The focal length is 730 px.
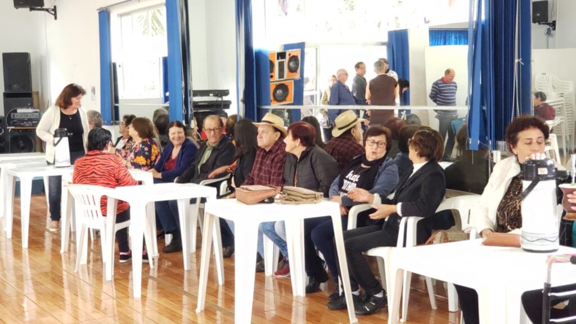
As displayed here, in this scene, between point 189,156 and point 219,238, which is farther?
point 189,156

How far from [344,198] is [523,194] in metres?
1.92

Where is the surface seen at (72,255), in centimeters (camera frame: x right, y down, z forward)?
(-174, 75, 592)

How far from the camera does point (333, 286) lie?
474 centimetres

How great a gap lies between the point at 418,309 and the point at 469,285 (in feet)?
6.14

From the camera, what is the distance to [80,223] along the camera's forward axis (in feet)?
17.2

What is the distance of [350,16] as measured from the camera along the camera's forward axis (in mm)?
5641

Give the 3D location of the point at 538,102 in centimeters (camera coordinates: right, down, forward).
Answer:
(142, -34, 416)

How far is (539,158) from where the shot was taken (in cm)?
261

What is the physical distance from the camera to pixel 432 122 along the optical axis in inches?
193

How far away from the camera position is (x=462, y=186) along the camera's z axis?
474 centimetres

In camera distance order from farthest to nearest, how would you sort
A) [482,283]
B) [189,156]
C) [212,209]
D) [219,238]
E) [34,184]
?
[34,184] → [189,156] → [219,238] → [212,209] → [482,283]

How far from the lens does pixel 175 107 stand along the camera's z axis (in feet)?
25.8

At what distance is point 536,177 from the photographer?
2564 millimetres

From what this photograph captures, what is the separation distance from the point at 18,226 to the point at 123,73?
3.36m

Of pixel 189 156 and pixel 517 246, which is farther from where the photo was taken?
pixel 189 156

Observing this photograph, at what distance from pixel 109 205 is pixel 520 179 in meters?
2.80

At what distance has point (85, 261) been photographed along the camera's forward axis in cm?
558

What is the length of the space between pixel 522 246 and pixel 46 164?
517 centimetres

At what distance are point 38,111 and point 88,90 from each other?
1.73 m

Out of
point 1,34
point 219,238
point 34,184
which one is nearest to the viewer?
point 219,238

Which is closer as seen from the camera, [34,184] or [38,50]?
[34,184]

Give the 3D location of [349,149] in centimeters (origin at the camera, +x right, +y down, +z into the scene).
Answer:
(42, -8, 509)
